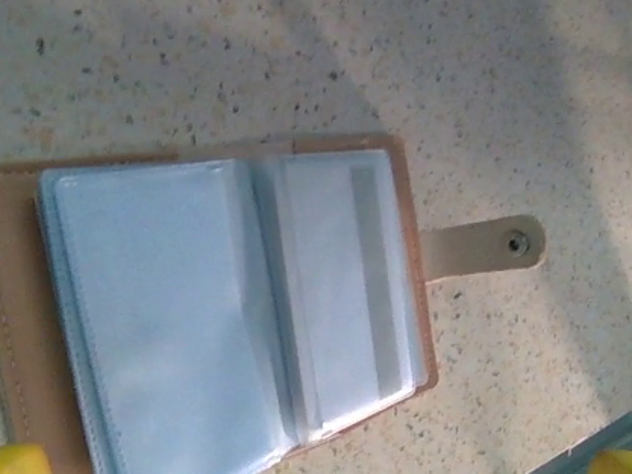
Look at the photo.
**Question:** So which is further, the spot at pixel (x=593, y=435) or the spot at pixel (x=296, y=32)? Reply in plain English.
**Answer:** The spot at pixel (x=593, y=435) is the more distant one.

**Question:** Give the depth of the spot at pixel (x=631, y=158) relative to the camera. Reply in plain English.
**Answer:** About 39.0 cm from the camera.

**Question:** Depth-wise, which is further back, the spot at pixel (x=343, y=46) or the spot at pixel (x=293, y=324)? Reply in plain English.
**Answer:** I think the spot at pixel (x=343, y=46).

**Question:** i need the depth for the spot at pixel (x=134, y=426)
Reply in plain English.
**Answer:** Roughly 14.9 cm from the viewpoint.

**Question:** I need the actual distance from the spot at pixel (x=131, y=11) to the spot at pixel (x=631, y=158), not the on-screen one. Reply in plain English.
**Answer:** approx 33.9 cm

